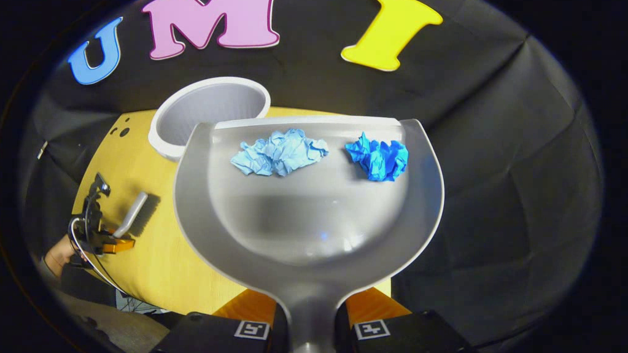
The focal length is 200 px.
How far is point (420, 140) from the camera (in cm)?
14.5
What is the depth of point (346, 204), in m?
0.153
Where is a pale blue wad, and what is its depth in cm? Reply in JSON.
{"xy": [279, 153], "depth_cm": 15.7}
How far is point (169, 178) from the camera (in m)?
0.427
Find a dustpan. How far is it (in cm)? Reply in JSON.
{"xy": [307, 207], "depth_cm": 15.4}
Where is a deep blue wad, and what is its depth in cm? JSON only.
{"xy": [377, 158], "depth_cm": 14.7}
